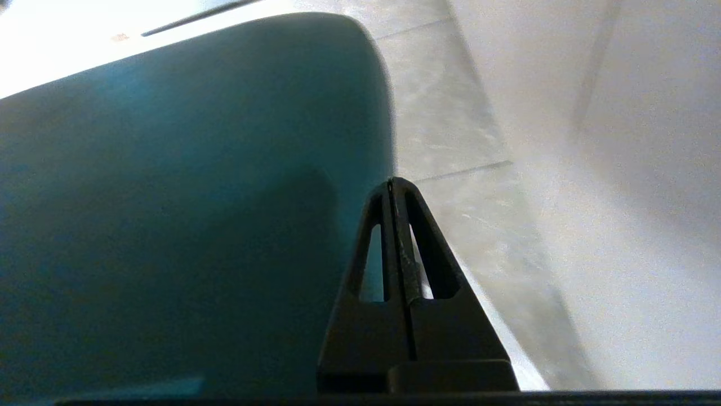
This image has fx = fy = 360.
Let me check the distance from the spot at 467,87 to the spot at 417,76.
Options: 57.1 cm | 30.5 cm | 16.2 cm | 8.7 cm
Answer:
16.2 cm
depth of the spot at 417,76
Options: 226.5 cm | 111.6 cm
Answer:
111.6 cm
depth from camera for the spot at 467,87
Options: 288.3 cm | 103.8 cm | 173.0 cm
Answer:
103.8 cm
